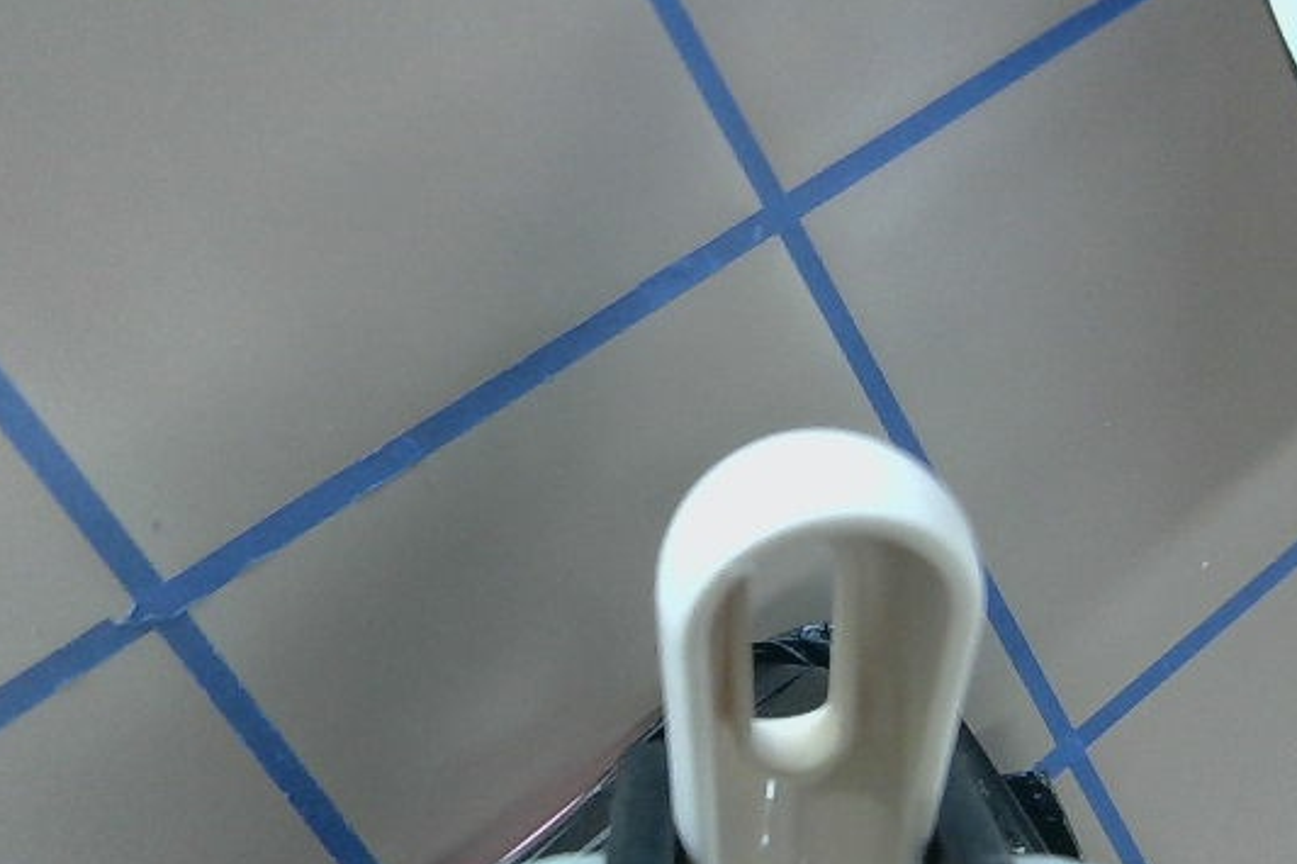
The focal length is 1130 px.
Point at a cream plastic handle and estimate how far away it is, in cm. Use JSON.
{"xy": [804, 816], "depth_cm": 15.3}
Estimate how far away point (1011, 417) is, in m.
0.461
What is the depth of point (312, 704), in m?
0.368
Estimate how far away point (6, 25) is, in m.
0.332
